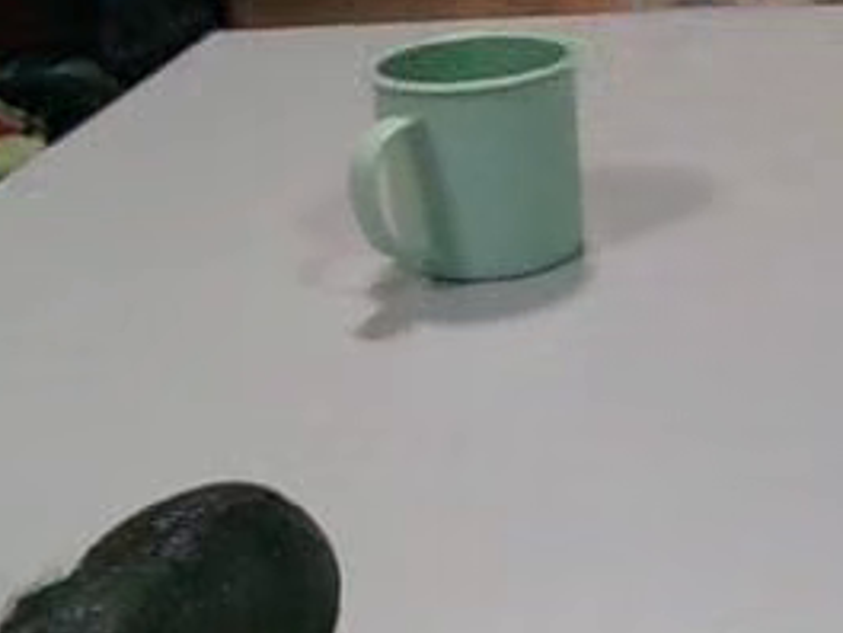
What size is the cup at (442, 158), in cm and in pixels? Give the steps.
True span ≈ 8.4 cm
Edge pixels: (357, 162), (577, 152)
Span in pixels = √((577 - 357)² + (162 - 152)²) = 220 px
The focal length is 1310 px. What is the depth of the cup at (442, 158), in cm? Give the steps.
Distance = focal length · true span / span in pixels = 1310 · 8.4 / 220 = 50.0 cm
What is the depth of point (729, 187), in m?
0.576
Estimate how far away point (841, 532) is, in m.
0.355
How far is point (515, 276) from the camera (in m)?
0.511
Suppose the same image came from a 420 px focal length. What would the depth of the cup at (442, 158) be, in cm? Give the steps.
Distance = focal length · true span / span in pixels = 420 · 8.4 / 220 = 16.0 cm
